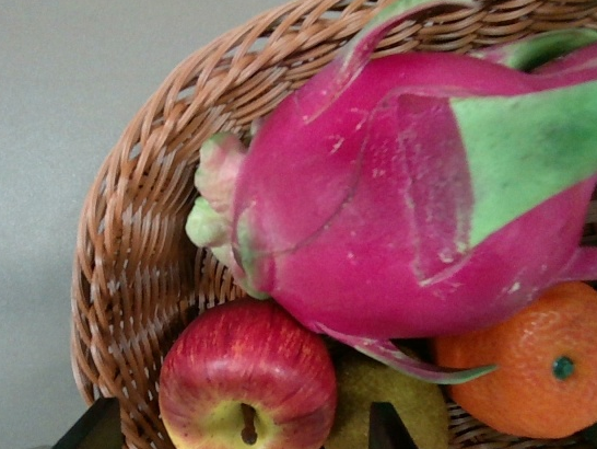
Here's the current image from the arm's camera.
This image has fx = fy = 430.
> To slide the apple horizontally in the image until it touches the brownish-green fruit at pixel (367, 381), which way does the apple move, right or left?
Right.
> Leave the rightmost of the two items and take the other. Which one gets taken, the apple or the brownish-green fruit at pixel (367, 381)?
The apple.
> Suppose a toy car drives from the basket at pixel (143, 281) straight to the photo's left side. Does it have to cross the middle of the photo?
No.
